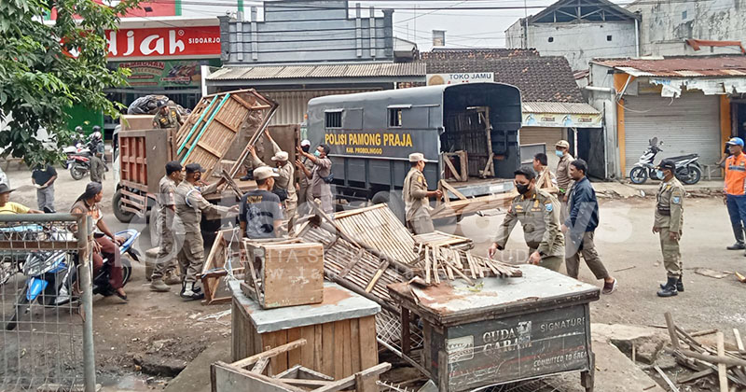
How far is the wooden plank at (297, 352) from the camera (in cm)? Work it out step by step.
Edge pixels: (296, 327), (295, 365)
True size ≈ 24.1 cm
Apparent size = √((296 − 295)² + (365 − 327)²) = 38 px
Focal length ≈ 590 px
Distance from the camera = focal length × true size / apparent size = 590 × 24.1 / 38 = 374.2 cm
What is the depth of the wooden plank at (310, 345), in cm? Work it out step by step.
Edge pixels: (310, 325), (310, 368)
True size ≈ 27.9 cm
Apparent size = 368 − 325 = 43 px
Distance from the camera = focal length × true size / apparent size = 590 × 27.9 / 43 = 382.8 cm
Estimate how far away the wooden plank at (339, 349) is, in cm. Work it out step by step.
Edge pixels: (339, 321), (339, 379)
True size ≈ 38.3 cm
Apparent size = 379 − 321 = 58 px
Distance from the camera = focal length × true size / apparent size = 590 × 38.3 / 58 = 389.6 cm
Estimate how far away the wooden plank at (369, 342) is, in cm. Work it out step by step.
Edge pixels: (366, 317), (369, 367)
True size ≈ 34.4 cm
Apparent size = √((369 − 366)² + (367 − 317)²) = 50 px
Distance from the camera = focal length × true size / apparent size = 590 × 34.4 / 50 = 405.9 cm
